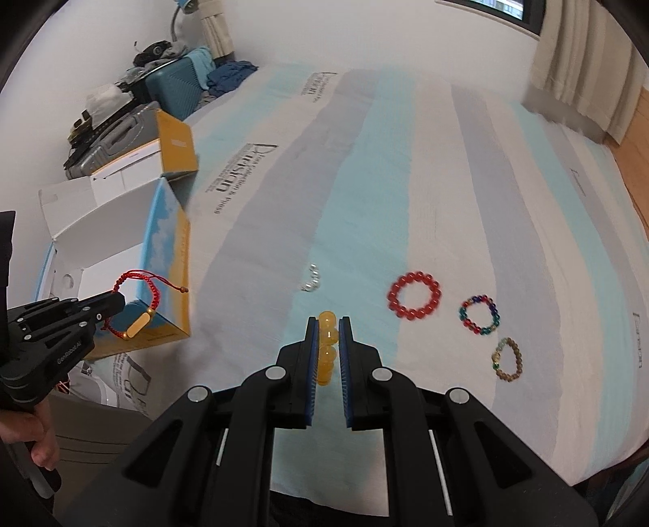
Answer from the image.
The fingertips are 17.1 centimeters off the bed.
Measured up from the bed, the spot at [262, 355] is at 0.0 centimeters.
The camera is 29.9 centimeters above the bed.
